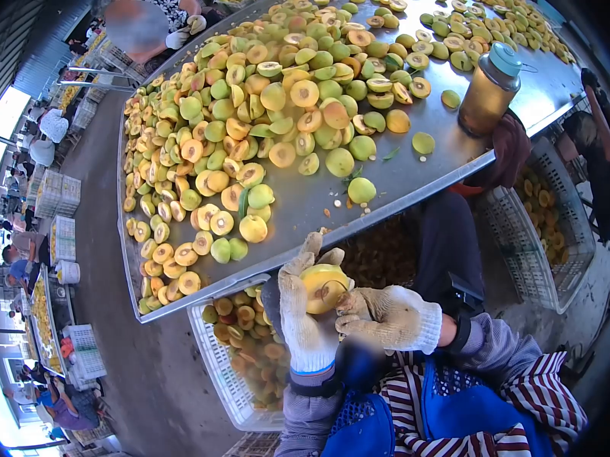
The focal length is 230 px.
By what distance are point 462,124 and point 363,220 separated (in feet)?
1.17

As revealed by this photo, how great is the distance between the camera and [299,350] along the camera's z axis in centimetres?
23.8

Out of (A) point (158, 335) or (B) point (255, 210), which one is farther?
(A) point (158, 335)

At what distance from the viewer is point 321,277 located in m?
0.24

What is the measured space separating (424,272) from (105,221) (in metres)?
2.09

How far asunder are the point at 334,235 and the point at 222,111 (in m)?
0.41

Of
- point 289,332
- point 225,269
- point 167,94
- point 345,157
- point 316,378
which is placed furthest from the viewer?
point 167,94

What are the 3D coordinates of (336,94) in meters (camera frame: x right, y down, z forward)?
(0.075, -0.297, 0.457)

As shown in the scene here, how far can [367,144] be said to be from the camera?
18.70 inches

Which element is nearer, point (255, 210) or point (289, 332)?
point (289, 332)

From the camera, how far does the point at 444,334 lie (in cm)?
21.0

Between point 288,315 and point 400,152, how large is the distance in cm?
42.6

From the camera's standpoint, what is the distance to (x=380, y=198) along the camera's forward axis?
1.549 ft

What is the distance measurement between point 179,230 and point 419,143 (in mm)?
696

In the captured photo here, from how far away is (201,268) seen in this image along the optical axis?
1.911 feet

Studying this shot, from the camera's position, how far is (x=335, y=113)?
43.7 centimetres

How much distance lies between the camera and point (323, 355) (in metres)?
0.25

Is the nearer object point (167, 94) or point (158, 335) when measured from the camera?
point (167, 94)

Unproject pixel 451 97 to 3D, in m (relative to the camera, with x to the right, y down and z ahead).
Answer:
(0.373, -0.323, 0.429)

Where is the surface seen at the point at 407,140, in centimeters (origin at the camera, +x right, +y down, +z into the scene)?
(23.8, -20.0, 47.3)

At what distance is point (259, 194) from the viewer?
494mm

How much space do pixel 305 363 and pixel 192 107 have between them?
0.62 meters

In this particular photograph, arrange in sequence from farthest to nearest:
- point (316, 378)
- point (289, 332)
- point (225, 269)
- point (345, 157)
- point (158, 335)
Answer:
point (158, 335) → point (225, 269) → point (345, 157) → point (316, 378) → point (289, 332)
